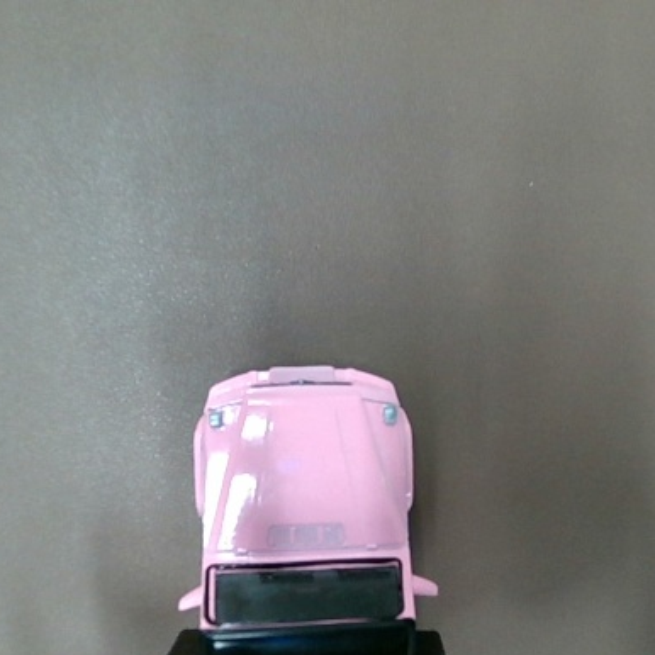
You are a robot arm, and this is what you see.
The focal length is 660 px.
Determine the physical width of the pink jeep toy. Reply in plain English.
The width across the pink jeep toy works out to 0.048 meters.
